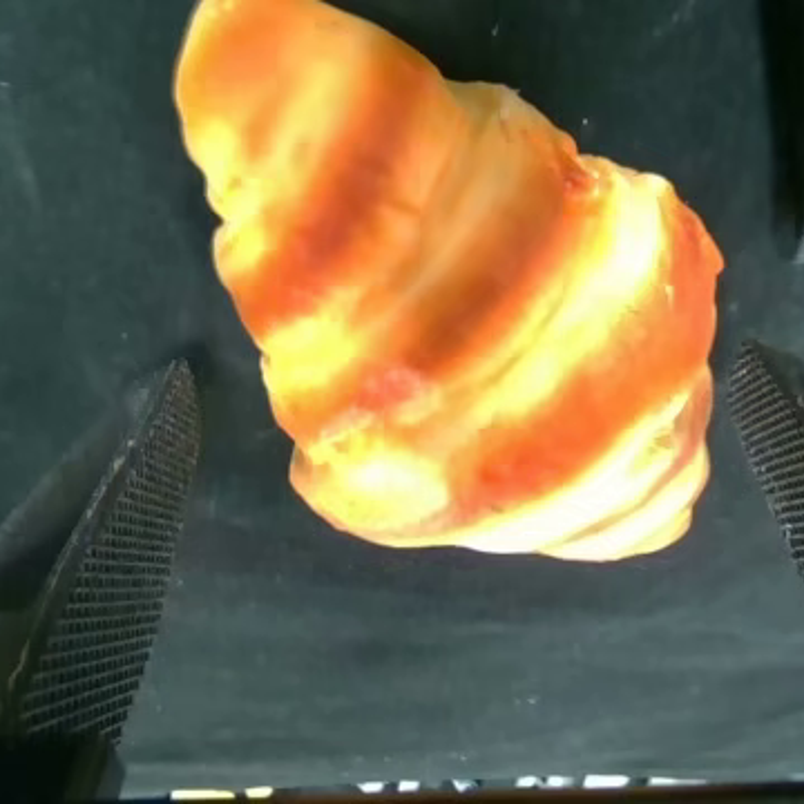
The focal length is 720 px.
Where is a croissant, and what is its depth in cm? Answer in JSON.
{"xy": [454, 291], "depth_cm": 9.9}
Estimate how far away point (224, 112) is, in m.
0.09
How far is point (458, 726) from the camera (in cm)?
29.5
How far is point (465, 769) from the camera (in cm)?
33.4
